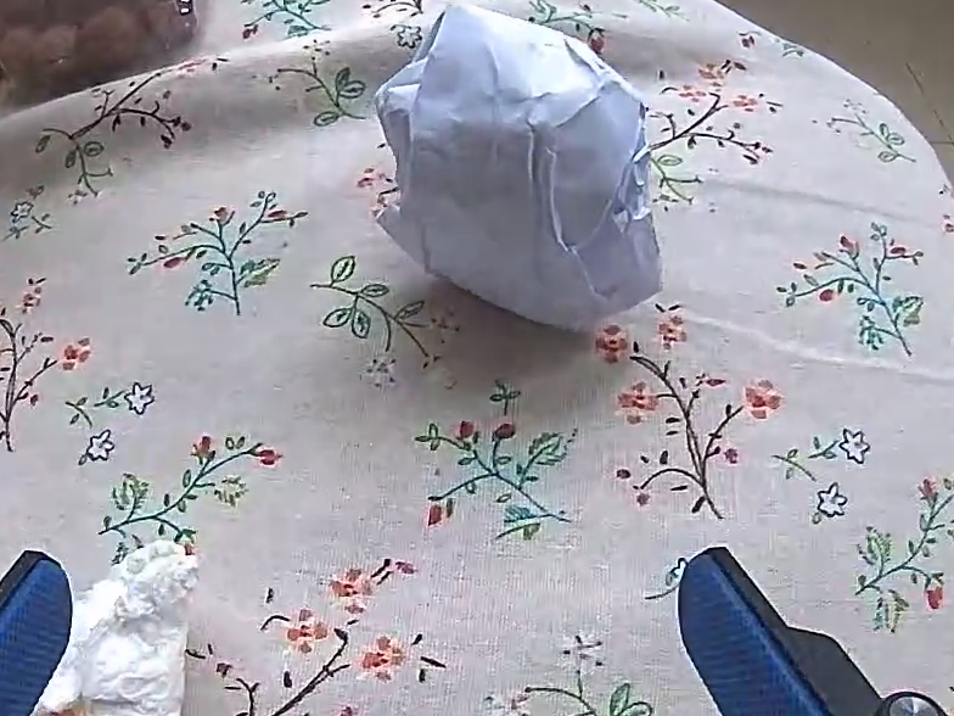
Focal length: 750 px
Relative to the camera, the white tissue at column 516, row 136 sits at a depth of 15.6 cm.
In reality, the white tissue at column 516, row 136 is 5.8 cm wide.
